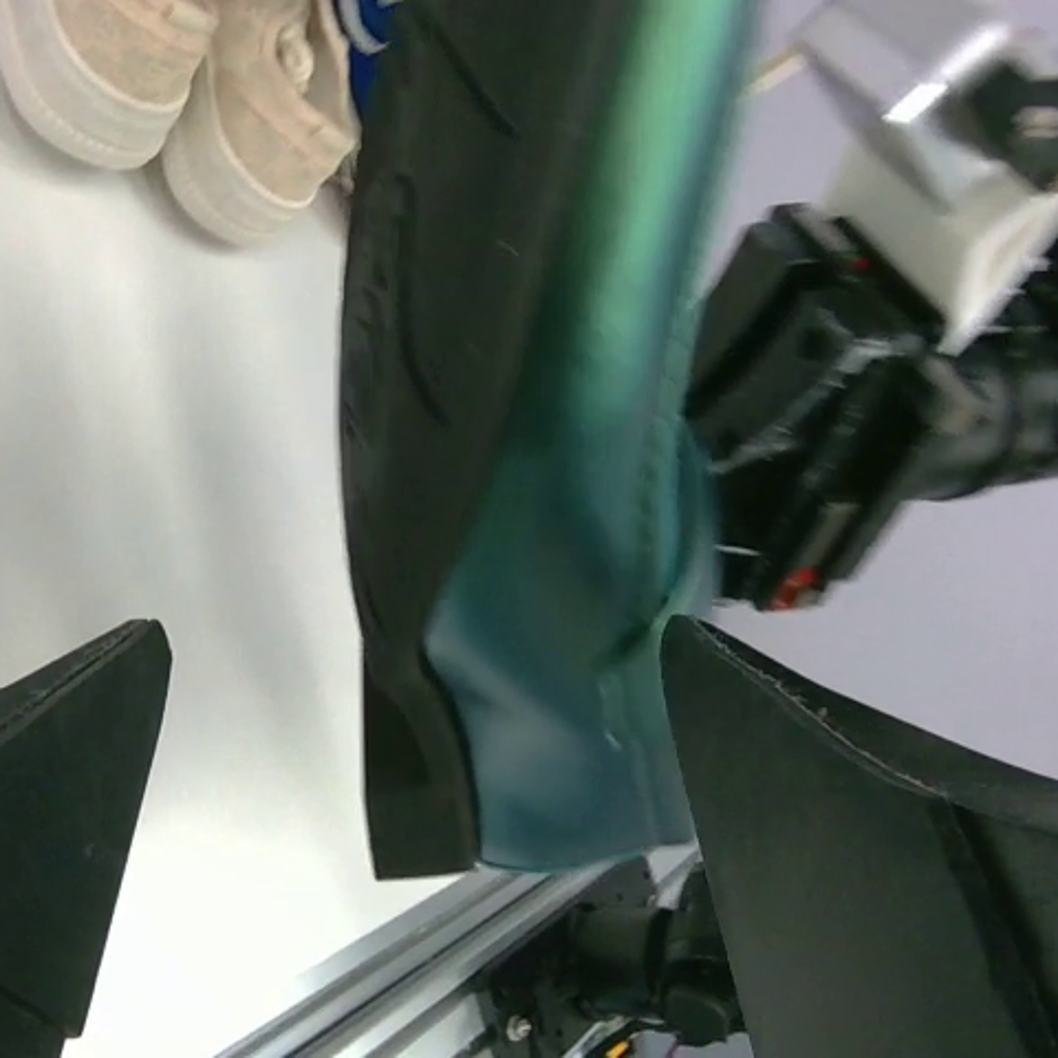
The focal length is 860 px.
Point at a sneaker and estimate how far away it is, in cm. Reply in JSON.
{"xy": [98, 71], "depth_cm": 38.0}
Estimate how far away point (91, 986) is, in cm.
11.6
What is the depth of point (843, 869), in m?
0.086
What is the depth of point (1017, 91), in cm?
17.0
